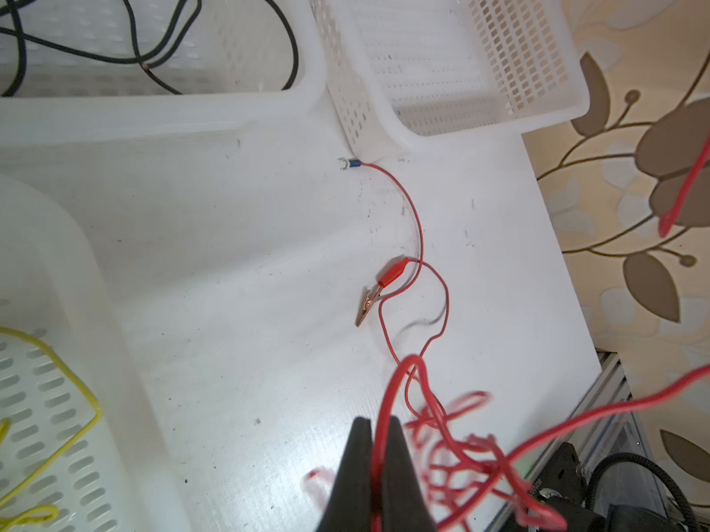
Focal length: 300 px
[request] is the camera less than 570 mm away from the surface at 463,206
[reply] Yes.
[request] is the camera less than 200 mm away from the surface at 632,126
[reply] No.
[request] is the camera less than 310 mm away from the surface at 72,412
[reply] Yes.
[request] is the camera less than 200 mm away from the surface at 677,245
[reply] No.
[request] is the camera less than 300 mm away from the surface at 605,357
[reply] No.
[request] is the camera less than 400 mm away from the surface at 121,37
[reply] Yes.
